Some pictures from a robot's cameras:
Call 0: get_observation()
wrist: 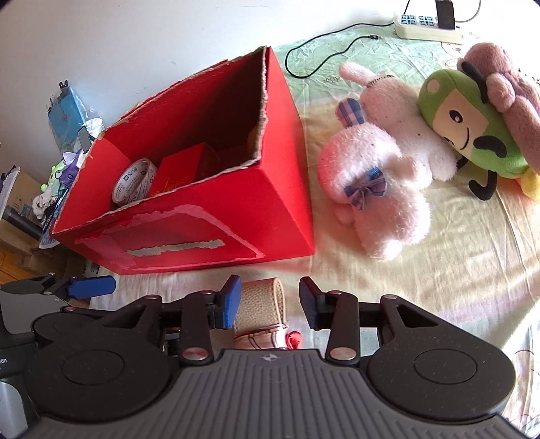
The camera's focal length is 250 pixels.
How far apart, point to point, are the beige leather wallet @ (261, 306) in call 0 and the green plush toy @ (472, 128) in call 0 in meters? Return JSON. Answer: {"answer_m": 0.220}
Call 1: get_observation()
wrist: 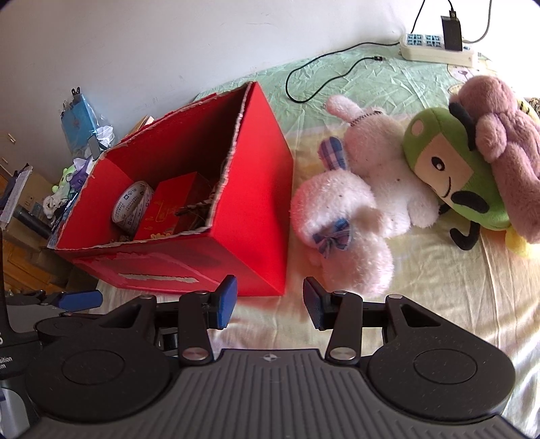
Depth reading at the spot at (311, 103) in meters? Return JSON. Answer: {"answer_m": 0.373}
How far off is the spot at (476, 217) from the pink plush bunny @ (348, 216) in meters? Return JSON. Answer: {"answer_m": 0.104}
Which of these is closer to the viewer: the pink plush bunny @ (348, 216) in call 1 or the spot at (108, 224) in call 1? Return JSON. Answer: {"answer": "pink plush bunny @ (348, 216) in call 1"}
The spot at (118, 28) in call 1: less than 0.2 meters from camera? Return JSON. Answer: {"answer": false}
